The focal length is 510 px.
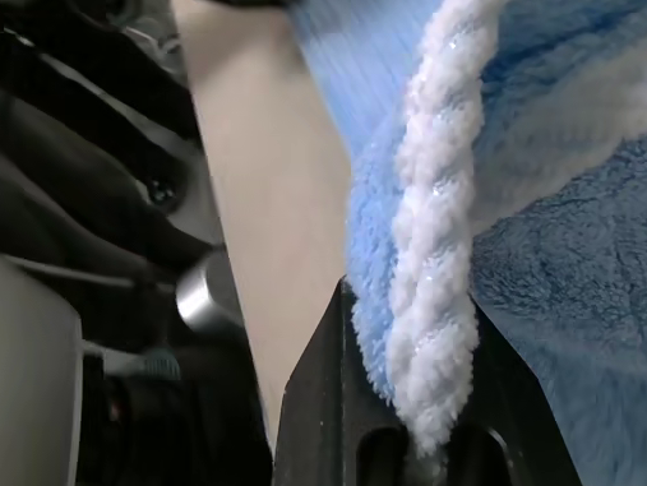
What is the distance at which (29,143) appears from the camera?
33.14 inches

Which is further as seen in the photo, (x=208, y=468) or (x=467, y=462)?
(x=208, y=468)

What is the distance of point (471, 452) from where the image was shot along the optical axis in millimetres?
58

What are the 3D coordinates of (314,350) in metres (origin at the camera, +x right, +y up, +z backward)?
(-0.001, -0.014, -0.068)

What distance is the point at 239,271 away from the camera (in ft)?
0.871

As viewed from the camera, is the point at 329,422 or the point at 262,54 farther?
the point at 262,54

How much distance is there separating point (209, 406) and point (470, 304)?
0.315 m

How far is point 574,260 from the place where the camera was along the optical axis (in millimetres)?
93

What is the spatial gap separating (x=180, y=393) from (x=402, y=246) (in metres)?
0.320

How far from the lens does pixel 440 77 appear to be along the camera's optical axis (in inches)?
2.35

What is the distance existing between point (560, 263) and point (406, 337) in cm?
4.9

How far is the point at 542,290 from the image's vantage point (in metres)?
0.095

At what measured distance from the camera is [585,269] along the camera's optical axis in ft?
0.304

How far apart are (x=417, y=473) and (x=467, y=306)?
21 mm

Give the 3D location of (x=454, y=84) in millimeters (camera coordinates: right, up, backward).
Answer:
(16, 19, -59)

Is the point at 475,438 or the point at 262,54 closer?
the point at 475,438

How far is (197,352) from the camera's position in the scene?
380mm

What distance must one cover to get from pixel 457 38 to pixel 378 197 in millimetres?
23

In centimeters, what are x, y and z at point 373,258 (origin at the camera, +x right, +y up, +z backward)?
(0.7, -0.2, -6.9)

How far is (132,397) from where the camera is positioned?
0.326 m
